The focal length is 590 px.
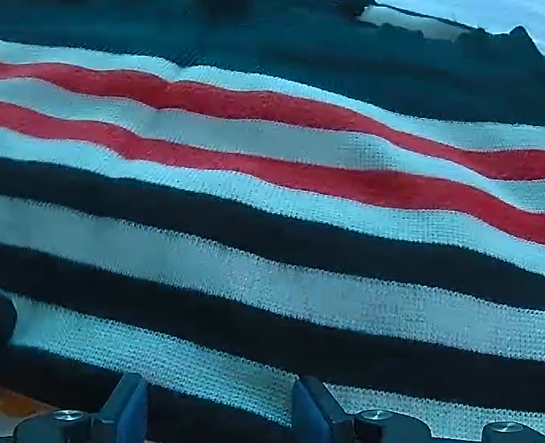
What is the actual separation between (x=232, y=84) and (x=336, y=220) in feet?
0.282

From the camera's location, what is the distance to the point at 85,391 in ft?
0.506

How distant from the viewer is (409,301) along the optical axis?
0.576 feet

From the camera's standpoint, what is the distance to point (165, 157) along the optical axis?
214 millimetres

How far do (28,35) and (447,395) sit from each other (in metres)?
0.267

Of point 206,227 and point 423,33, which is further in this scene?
point 423,33

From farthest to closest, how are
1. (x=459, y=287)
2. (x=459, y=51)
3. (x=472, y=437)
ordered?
(x=459, y=51) > (x=459, y=287) > (x=472, y=437)

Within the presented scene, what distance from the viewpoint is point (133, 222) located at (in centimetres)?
18.9

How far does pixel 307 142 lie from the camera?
22.3cm

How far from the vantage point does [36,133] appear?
220 mm

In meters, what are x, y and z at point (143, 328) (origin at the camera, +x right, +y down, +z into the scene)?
(-0.038, 0.032, 0.171)

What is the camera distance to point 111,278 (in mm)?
178

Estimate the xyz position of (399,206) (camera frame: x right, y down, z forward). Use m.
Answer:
(0.044, -0.005, 0.201)

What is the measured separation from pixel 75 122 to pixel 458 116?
6.47 inches

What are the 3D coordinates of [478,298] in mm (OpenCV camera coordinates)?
(65, 23, 177)

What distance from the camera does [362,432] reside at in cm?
9.8

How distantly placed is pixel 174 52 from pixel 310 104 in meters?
0.078

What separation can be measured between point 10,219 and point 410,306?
0.135 m

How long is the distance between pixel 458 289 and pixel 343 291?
3.7cm

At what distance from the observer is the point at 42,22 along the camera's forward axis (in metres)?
0.303

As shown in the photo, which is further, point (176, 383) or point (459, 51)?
point (459, 51)

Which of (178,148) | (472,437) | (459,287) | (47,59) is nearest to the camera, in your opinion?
(472,437)

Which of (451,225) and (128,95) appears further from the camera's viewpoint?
(128,95)
